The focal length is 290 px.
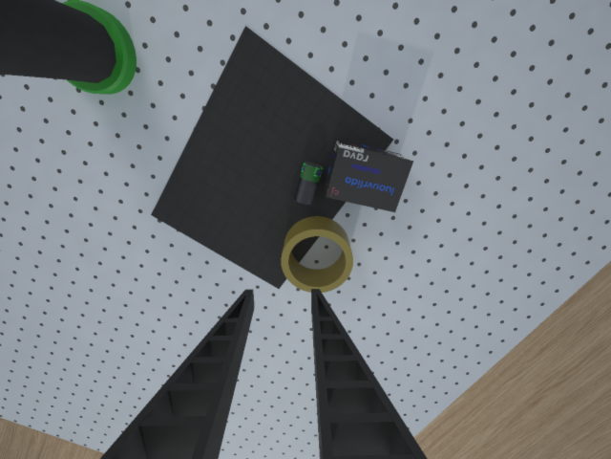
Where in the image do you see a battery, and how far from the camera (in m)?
[307, 183], 0.369 m

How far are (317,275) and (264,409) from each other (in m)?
0.329

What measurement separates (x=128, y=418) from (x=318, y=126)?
0.666 metres

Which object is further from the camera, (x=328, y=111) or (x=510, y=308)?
(x=510, y=308)

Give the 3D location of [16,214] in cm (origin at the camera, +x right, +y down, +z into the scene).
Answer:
(-41.9, -2.1, 42.5)

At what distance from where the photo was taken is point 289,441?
602 millimetres

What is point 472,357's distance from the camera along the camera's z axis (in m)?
0.504

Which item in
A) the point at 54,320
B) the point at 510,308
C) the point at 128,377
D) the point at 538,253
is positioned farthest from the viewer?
the point at 128,377

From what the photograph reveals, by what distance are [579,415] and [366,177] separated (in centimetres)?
193.3

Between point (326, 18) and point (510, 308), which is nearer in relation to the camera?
point (326, 18)

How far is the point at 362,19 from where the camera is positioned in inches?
12.79

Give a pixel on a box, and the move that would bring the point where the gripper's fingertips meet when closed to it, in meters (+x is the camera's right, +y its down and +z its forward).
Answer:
[367,175], offset (0.082, -0.097, 0.180)

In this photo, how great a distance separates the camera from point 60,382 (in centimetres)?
55.3

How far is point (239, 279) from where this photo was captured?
1.500 feet

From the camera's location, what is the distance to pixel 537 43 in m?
0.329

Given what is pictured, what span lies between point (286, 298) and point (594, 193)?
452mm

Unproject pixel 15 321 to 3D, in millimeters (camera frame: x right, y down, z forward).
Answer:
(-495, 158, 501)

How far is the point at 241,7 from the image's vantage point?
323 mm

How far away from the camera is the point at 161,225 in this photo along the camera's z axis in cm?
42.5
